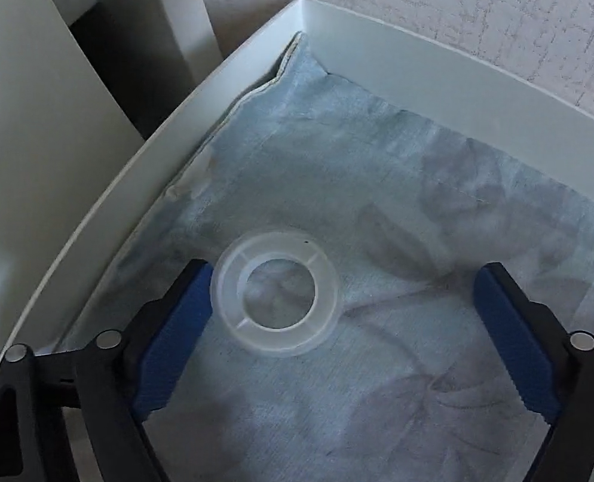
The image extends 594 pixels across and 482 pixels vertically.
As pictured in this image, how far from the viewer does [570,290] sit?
0.10 meters

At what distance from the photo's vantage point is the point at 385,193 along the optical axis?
0.12 meters

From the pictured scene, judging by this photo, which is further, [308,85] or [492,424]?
[308,85]

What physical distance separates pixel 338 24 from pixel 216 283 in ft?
0.35

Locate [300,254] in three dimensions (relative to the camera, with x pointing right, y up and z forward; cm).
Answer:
(0.1, -0.4, 11.7)

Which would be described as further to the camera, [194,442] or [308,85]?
[308,85]

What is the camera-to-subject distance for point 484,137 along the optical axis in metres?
0.13

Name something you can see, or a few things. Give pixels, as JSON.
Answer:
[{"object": "pale blue floral cloth", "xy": [407, 429]}, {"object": "white raised-edge tray", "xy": [467, 68]}]

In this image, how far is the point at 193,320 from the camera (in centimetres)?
10.5

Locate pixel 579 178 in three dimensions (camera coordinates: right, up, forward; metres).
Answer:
(0.109, 0.020, 0.111)

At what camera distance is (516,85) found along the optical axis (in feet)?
0.33

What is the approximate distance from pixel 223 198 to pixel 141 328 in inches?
2.18

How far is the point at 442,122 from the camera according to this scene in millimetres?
133

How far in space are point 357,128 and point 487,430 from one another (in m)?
0.12

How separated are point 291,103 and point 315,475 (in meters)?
0.14

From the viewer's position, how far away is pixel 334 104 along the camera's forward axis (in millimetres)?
141

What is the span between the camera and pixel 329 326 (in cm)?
11.0

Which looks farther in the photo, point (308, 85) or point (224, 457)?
point (308, 85)
